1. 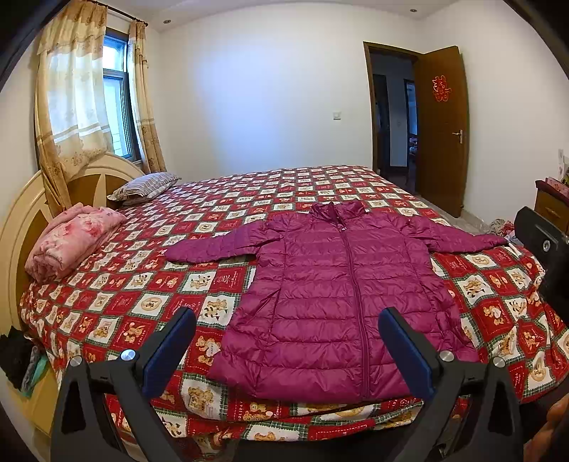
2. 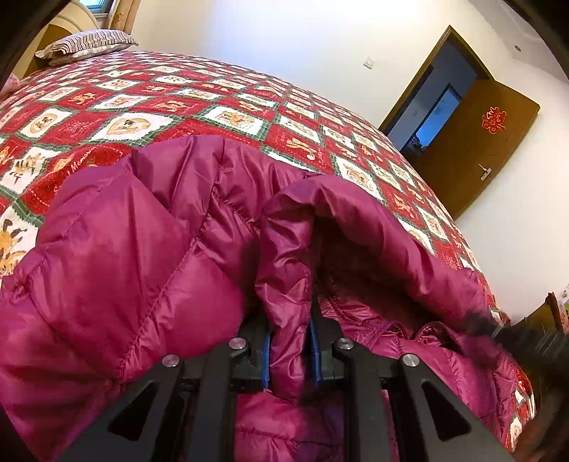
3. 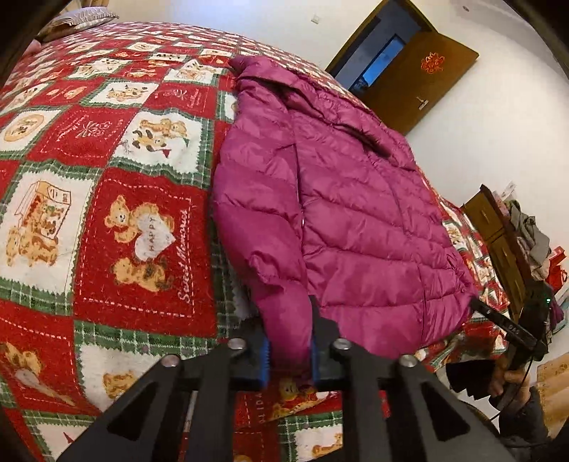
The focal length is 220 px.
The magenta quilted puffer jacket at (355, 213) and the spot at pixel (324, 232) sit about 5 centimeters from each other.
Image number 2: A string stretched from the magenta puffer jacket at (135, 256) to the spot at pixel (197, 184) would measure 5 centimeters.
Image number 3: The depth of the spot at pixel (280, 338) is 8 centimeters.
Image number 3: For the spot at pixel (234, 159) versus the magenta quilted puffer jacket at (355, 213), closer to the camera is the spot at pixel (234, 159).
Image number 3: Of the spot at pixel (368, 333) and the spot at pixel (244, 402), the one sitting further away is the spot at pixel (368, 333).
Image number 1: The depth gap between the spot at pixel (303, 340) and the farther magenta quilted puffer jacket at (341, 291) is 8 centimeters.
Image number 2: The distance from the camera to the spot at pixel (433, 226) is 35 centimeters.
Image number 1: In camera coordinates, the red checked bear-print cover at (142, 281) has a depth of 50 centimeters.
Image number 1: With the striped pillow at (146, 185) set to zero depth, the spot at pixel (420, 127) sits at 86 centimeters.
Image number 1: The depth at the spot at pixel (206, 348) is 33 centimeters.
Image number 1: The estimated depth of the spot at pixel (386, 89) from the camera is 278 centimeters.
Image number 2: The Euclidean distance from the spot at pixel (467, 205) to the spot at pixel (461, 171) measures 35 centimeters.
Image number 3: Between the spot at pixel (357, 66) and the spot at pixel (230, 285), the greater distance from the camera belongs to the spot at pixel (357, 66).
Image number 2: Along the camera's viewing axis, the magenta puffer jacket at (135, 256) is 7 centimeters out.
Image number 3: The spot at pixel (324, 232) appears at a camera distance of 15 centimeters.
